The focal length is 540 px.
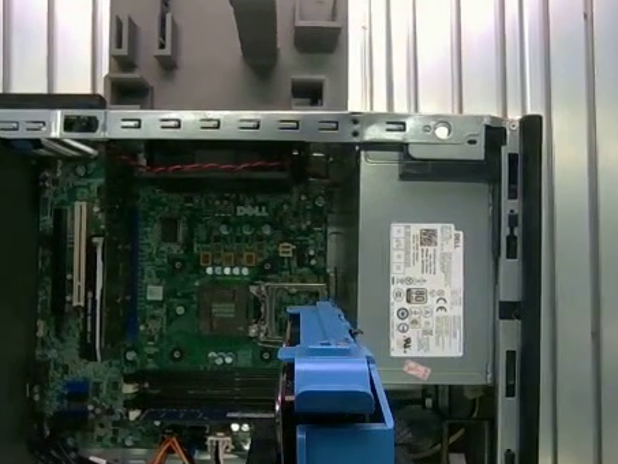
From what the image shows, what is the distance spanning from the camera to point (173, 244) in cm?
45.1

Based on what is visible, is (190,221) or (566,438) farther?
(566,438)

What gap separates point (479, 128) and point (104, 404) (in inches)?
14.23

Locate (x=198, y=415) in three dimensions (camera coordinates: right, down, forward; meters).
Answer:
(-0.090, 0.150, 0.437)

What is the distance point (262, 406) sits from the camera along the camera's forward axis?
44.5 cm

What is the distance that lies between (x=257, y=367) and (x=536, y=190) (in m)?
0.261

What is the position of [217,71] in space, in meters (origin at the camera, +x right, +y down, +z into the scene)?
(-0.079, -0.139, 0.468)

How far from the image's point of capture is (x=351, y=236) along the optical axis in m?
0.357

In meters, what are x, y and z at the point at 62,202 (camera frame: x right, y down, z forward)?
(-0.208, -0.025, 0.448)

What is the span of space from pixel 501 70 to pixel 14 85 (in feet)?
1.423

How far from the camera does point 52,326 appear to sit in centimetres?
44.4

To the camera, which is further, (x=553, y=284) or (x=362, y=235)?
(x=553, y=284)

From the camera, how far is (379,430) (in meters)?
0.121

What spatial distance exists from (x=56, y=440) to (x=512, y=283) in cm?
35.3

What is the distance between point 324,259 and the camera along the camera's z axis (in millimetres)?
454

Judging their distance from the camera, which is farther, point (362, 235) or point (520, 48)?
point (520, 48)

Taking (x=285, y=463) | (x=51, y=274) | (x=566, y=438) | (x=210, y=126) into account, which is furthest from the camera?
(x=566, y=438)

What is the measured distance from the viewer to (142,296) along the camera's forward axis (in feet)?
1.472

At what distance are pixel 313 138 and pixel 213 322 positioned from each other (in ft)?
0.690

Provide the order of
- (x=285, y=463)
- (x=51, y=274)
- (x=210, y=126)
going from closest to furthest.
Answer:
(x=285, y=463) < (x=210, y=126) < (x=51, y=274)

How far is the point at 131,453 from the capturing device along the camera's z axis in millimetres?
438

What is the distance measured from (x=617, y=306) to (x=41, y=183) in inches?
20.19

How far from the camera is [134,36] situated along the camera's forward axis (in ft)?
1.506
